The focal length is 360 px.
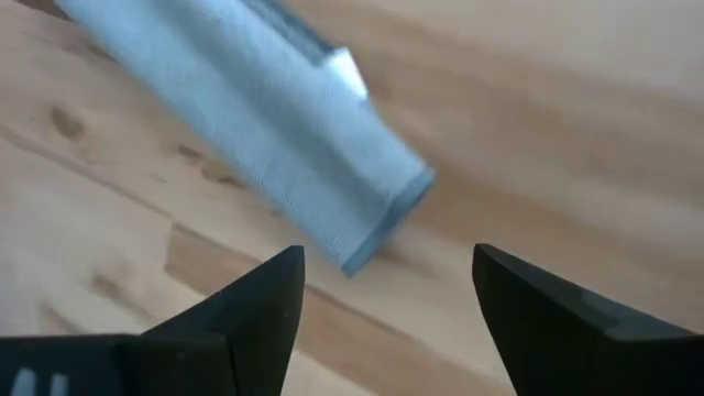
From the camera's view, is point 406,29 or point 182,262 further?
point 182,262

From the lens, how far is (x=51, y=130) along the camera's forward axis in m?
0.247

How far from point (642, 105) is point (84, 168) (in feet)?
1.029

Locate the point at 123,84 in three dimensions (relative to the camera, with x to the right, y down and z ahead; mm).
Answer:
(-143, -70, 215)

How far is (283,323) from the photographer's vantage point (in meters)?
0.084

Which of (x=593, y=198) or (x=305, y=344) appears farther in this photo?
(x=305, y=344)

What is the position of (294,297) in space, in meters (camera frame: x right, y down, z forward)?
(-0.016, 0.026, 0.093)

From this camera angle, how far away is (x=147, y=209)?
22.7 centimetres

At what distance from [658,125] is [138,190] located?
270mm

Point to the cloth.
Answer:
(265, 143)

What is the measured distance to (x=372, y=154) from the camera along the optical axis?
0.460 ft

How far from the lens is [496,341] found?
0.297 ft

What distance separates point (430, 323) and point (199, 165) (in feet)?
0.505

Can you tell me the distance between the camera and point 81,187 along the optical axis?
246 millimetres

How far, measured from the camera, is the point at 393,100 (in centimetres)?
16.0

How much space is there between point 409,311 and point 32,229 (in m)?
0.300

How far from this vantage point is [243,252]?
0.676 feet

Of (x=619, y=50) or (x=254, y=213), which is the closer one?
(x=619, y=50)
